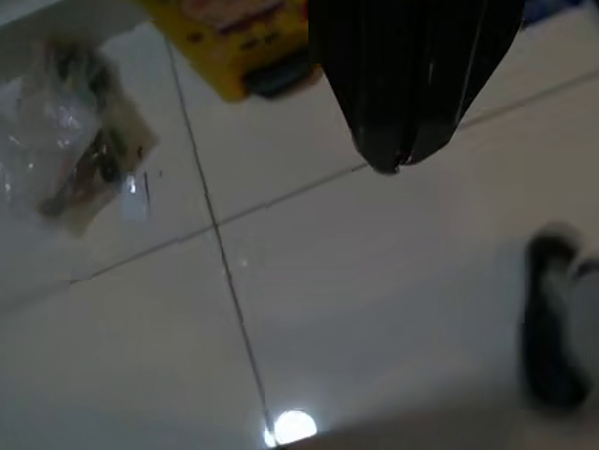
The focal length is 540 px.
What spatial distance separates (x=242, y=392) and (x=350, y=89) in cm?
64.0

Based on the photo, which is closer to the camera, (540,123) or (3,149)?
(540,123)

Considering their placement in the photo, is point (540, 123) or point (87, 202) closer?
point (540, 123)

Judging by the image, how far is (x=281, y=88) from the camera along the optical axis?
0.764 metres

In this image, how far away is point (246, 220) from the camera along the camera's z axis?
745 millimetres

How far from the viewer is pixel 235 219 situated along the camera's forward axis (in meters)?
0.750

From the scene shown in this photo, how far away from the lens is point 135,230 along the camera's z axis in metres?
0.780

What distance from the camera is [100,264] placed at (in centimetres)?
78.7

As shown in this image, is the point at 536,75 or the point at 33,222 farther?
the point at 33,222

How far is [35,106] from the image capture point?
786 mm

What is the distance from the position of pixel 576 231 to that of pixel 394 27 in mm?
623

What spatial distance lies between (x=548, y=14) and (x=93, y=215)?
698mm

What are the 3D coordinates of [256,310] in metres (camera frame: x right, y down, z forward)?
(-0.055, 0.111, 0.709)

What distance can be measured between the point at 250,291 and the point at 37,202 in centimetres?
34.0

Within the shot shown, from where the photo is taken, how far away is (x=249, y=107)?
2.574 feet

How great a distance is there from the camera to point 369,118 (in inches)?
3.28

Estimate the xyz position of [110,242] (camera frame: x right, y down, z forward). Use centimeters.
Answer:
(-26.8, 2.5, 79.0)

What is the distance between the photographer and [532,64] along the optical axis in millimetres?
676

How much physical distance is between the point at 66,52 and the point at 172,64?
0.161 meters

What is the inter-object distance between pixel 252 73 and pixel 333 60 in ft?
2.319

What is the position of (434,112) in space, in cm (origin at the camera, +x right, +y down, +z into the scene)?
(2.1, -1.8, 8.2)
